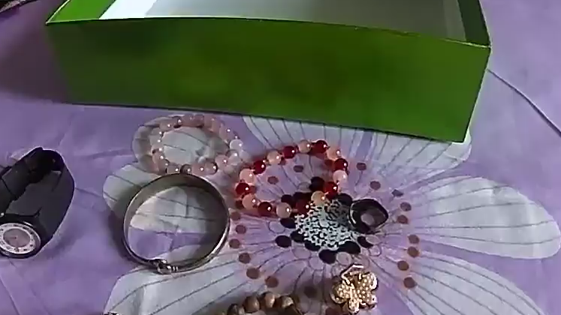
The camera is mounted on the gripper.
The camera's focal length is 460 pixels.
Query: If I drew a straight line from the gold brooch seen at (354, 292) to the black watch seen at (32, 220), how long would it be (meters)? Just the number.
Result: 0.172
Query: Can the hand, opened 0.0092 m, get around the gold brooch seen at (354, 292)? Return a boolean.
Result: false
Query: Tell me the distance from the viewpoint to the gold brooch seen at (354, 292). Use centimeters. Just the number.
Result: 20.6
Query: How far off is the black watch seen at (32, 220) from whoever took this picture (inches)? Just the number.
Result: 9.1
